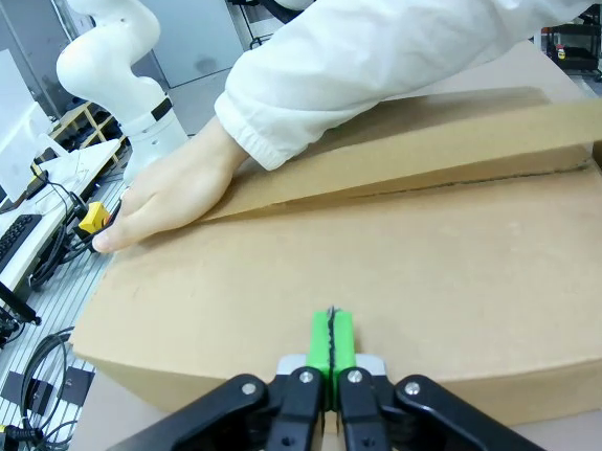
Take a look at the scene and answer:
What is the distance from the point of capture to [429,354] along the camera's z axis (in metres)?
0.13

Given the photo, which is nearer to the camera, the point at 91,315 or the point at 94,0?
the point at 91,315

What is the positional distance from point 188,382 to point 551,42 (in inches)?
98.31

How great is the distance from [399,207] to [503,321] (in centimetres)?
9.6

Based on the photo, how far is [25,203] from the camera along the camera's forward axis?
0.88 metres

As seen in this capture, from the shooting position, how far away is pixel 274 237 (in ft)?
0.70

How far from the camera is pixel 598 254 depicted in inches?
5.14

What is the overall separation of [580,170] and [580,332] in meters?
0.12

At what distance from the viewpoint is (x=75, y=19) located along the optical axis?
2149 millimetres

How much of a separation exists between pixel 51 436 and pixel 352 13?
0.65 meters

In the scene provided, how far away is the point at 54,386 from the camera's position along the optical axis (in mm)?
499

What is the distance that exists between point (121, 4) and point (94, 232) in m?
0.45

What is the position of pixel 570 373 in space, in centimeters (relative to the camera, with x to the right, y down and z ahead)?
(11.0, 6.0, 12.0)

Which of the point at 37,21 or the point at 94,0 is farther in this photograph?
the point at 37,21

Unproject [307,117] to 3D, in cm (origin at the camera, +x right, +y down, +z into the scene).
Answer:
(0.4, -6.6, 22.8)

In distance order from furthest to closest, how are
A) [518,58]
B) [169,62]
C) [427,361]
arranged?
[169,62] → [518,58] → [427,361]

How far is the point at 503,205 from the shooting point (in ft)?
0.57

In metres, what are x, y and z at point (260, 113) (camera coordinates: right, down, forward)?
(-0.025, -0.069, 0.228)

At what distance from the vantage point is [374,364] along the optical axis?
0.11 m

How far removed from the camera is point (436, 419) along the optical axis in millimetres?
79

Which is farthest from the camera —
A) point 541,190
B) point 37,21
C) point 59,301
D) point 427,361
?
point 37,21

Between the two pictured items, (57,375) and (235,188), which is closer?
(235,188)

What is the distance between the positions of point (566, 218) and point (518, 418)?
0.11 m
